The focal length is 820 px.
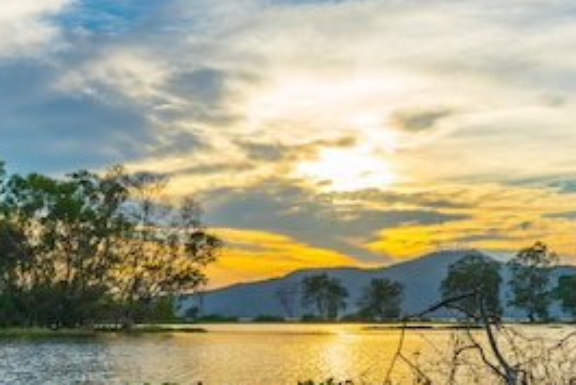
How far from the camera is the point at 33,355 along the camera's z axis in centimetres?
4450

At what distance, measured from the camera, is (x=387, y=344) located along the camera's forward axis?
63.2 meters

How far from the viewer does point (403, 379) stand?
30.3 meters

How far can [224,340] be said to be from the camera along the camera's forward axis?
229 ft

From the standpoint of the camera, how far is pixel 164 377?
30063 mm

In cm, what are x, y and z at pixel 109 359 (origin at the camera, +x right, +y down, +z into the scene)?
(-837, 800, 4077)

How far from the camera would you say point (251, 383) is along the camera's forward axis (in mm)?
27013

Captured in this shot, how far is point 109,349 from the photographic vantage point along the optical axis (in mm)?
51959

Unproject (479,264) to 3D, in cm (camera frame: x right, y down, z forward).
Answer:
(1798, 668, 7489)

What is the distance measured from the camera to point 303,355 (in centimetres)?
4657

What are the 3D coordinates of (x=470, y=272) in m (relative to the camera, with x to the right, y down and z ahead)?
(15.97, 6.97, 69.73)

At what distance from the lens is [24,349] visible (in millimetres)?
51383
